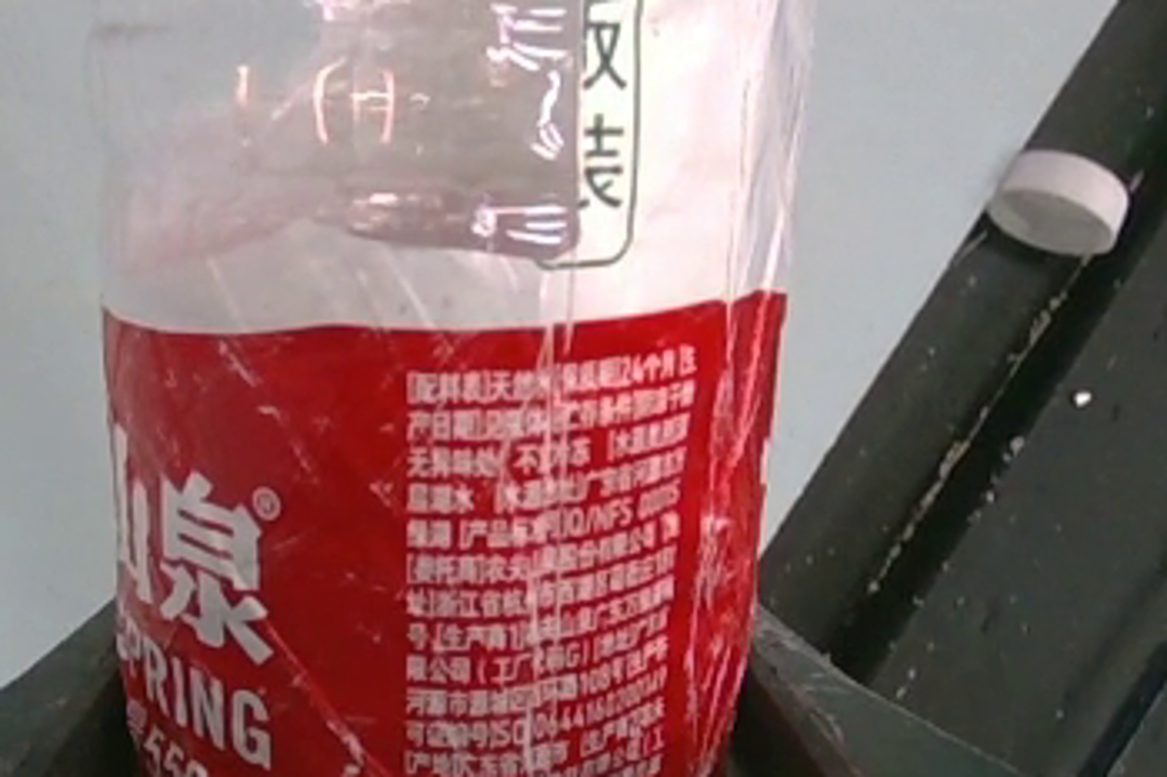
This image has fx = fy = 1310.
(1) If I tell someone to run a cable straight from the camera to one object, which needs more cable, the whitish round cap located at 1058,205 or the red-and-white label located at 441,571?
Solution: the whitish round cap
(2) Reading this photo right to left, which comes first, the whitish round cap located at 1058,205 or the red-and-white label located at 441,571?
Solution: the whitish round cap
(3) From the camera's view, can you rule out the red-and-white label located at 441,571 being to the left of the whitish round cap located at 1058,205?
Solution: no
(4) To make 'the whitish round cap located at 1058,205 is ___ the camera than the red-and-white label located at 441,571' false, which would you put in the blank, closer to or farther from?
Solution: closer to
